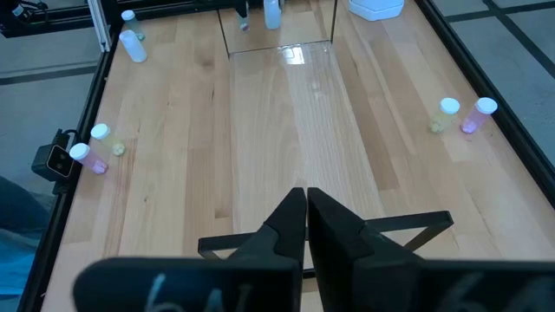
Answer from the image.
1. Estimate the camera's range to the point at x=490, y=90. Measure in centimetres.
Depth: 48.8 centimetres.
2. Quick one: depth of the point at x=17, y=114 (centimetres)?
164.2 centimetres from the camera.
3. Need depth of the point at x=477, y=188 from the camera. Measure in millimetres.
It's about 412 millimetres away.
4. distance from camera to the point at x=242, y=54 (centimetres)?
Its depth is about 54.4 centimetres.
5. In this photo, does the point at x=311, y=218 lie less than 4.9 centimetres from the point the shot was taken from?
No.
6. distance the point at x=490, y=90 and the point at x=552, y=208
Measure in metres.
0.213 metres or so.
